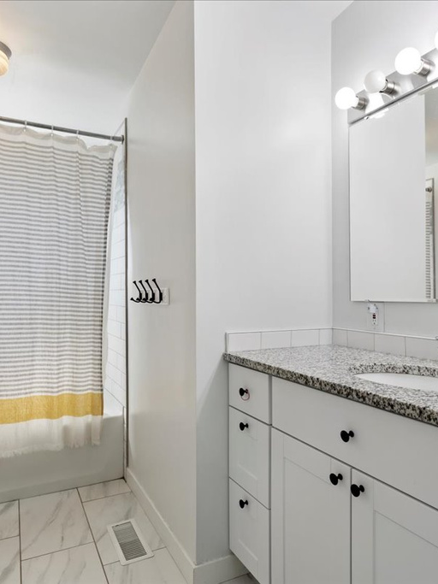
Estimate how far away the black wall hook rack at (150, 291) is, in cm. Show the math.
Edges: (130, 298), (170, 300)
Physical size ≈ 20.0 cm
Size in pixels = √((170 - 130)² + (300 - 298)²) = 40 px
Focal length ≈ 430 px
Depth = focal length · physical size / size in pixels = 430 · 20.0 / 40 = 215.0 cm
